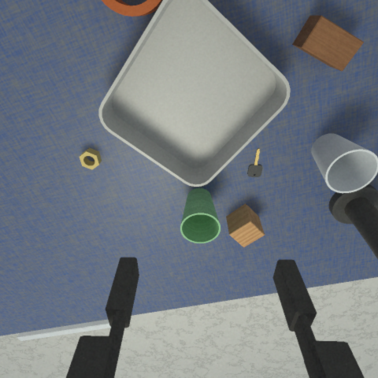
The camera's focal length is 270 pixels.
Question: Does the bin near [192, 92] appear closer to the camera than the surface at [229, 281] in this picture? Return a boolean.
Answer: true

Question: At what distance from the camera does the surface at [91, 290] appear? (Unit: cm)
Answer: In this image, the depth of the surface at [91, 290] is roughly 71.1 centimeters.

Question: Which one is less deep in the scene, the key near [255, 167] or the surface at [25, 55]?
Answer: Comparing how far the key near [255, 167] and the surface at [25, 55] are from the camera, the nearer is the surface at [25, 55].

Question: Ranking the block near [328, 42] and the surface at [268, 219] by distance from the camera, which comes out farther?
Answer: Comparing how far the block near [328, 42] and the surface at [268, 219] are from the camera, the farther is the surface at [268, 219].

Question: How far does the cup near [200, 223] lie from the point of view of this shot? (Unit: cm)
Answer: Looking through the camera, the cup near [200, 223] is about 51.7 centimeters away.

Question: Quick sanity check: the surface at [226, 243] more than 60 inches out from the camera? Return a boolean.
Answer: false

